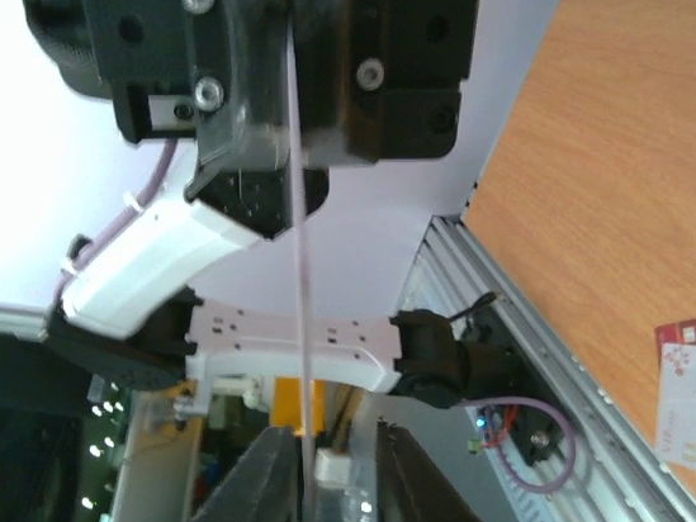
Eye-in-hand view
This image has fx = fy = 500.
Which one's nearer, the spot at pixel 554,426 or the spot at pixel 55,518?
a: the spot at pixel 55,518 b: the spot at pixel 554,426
b
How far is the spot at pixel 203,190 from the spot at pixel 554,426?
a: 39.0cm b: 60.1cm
a
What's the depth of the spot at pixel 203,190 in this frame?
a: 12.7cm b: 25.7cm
b
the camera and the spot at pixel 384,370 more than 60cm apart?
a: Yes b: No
b
